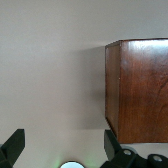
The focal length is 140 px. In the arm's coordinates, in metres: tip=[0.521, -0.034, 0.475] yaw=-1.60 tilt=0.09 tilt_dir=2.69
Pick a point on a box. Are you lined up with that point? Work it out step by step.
Box: at (149, 90)
Spot straight below the gripper: (74, 81)
Gap right in the picture ≈ 0.240 m
Gap up in the picture ≈ -0.003 m
Picture right, in the arm's axes = (cos(yaw), sin(yaw)) = (cos(-1.60), sin(-1.60)) = (-0.029, -1.000)
Picture up, in the arm's axes = (-sin(yaw), cos(yaw)) = (1.000, -0.029)
Move = gap right × picture right + gap up × picture up = 0.240 × (-0.029, -1.000) + (-0.003) × (1.000, -0.029) = (-0.010, -0.240) m
New position = tip + move = (0.521, -0.034) + (-0.010, -0.240) = (0.511, -0.274) m
Length of the move = √((-0.010)² + (-0.240)²) = 0.240 m
Lined up (within 0.02 m)? 0.240 ≥ 0.02, so no
